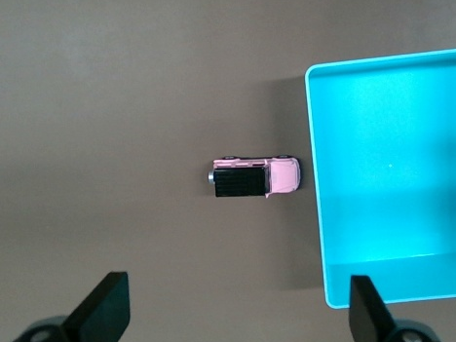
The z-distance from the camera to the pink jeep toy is 53.4 centimeters.
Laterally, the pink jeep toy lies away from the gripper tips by 3.0 centimeters to the left.
